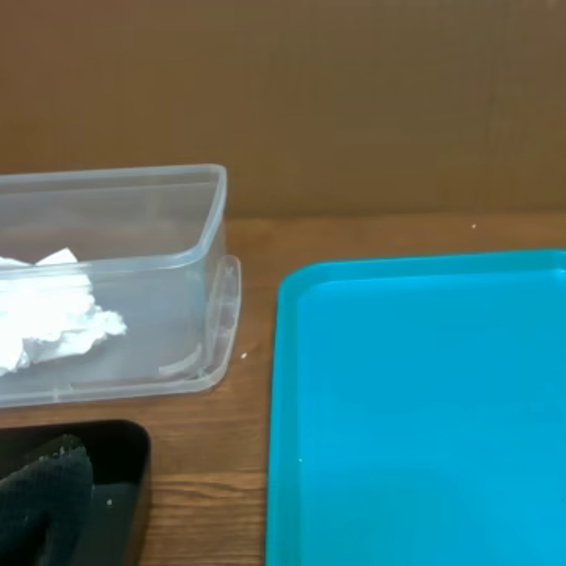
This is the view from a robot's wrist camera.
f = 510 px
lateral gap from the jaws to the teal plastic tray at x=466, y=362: Right 9.4 cm.
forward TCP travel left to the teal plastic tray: 23.8 cm.
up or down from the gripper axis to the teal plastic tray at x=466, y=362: Down.
